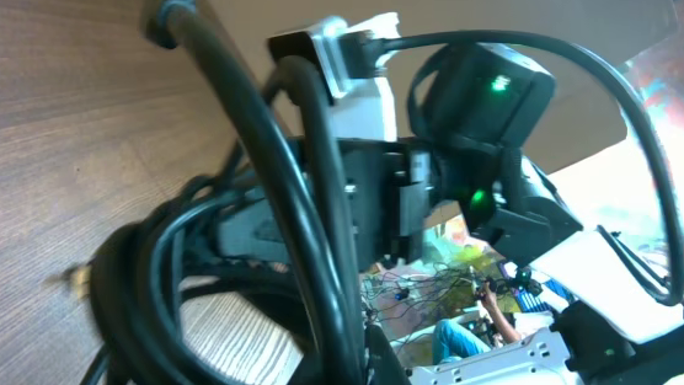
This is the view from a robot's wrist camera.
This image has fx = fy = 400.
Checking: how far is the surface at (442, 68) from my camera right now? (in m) Roughly 0.250 m from the viewpoint.
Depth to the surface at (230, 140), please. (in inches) Roughly 27.8 in.
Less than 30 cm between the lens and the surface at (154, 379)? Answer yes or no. Yes
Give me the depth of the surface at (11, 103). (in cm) That's 39.4 cm.
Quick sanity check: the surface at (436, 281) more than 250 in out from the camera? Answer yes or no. No
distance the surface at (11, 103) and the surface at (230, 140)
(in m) 0.336 m
